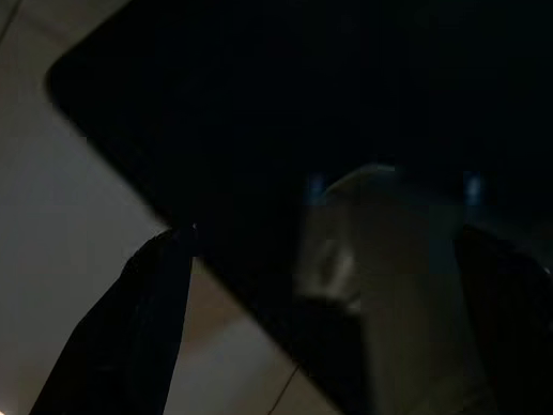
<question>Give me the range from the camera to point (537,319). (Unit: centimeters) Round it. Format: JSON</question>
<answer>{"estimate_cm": 7}</answer>
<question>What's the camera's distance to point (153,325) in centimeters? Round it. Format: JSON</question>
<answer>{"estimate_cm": 8}</answer>
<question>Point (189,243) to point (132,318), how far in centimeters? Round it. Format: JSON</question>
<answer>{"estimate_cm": 3}</answer>
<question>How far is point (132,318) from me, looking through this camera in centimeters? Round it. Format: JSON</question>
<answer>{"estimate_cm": 8}</answer>
